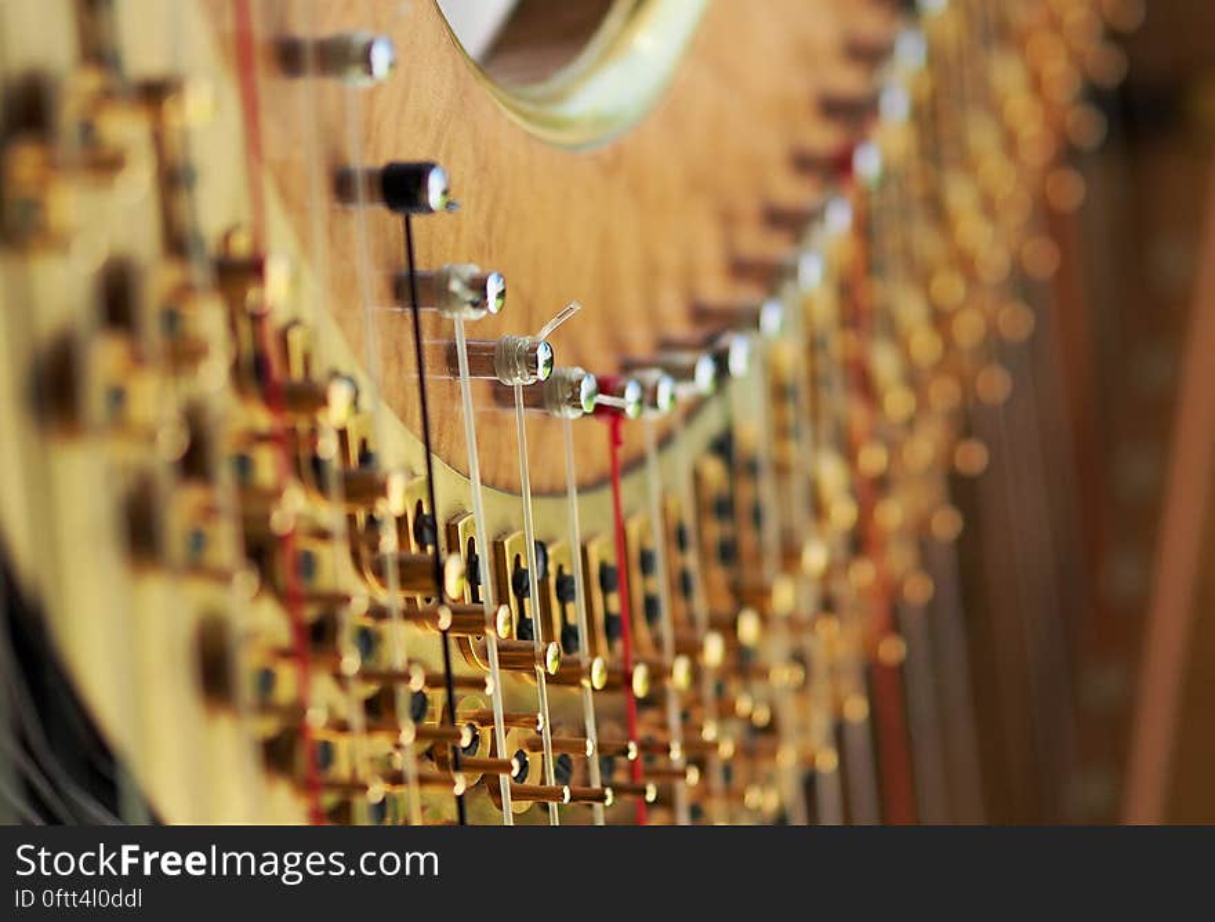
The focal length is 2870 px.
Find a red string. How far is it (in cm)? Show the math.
Position in the image: (623, 601)
Edge pixels: (612, 416), (639, 824)
Apparent size = √((639 - 612)² + (824 - 416)²) = 409 px
Physical size ≈ 7.6 cm
Distance from the camera = focal length · physical size / apparent size = 2870 · 7.6 / 409 = 53.3 cm
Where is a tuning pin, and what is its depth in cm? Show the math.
Position in the image: (396, 187)
Edge pixels: (336, 184), (449, 191)
Apparent size = √((449 - 336)² + (191 - 184)²) = 113 px
Physical size ≈ 1.8 cm
Distance from the camera = focal length · physical size / apparent size = 2870 · 1.8 / 113 = 45.7 cm
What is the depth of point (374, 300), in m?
0.45
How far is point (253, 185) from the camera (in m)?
0.41
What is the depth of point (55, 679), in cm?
37.3
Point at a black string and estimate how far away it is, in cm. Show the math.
Position in the image: (430, 492)
Edge pixels: (405, 218), (463, 823)
Apparent size = √((463 - 405)² + (823 - 218)²) = 608 px
Physical size ≈ 9.5 cm
Distance from the camera = focal length · physical size / apparent size = 2870 · 9.5 / 608 = 44.8 cm
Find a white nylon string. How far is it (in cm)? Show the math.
Position in the image: (482, 556)
Edge pixels: (457, 316), (507, 821)
Apparent size = √((507 - 457)² + (821 - 316)²) = 507 px
Physical size ≈ 8.1 cm
Distance from the camera = focal length · physical size / apparent size = 2870 · 8.1 / 507 = 45.9 cm
